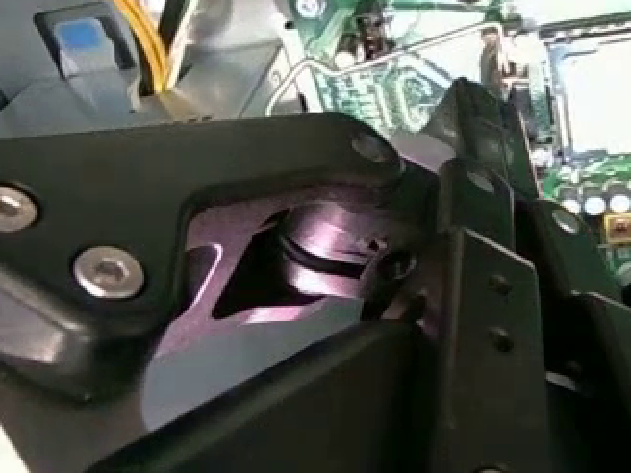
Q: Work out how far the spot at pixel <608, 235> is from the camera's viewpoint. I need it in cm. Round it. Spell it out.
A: twenty-two centimetres
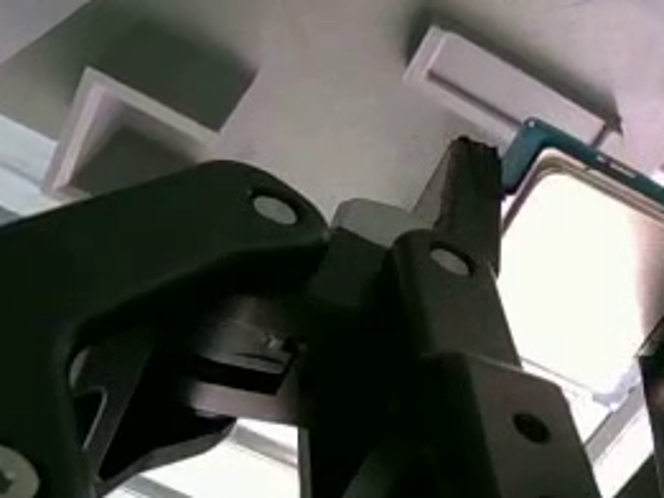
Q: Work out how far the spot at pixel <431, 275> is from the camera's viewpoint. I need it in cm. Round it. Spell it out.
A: eleven centimetres
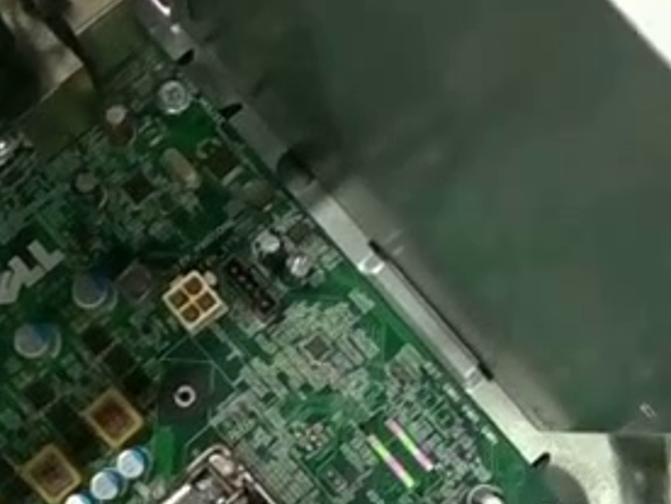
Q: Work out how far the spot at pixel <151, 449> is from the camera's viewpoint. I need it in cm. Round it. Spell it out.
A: twenty-two centimetres
